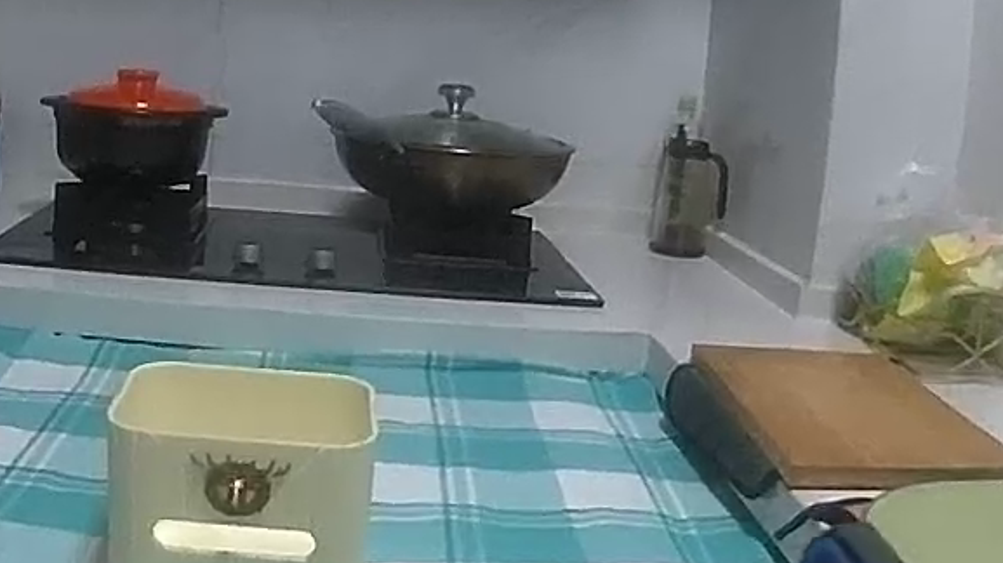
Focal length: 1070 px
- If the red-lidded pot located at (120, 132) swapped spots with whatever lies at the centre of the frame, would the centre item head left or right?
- left
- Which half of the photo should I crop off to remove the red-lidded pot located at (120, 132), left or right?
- left
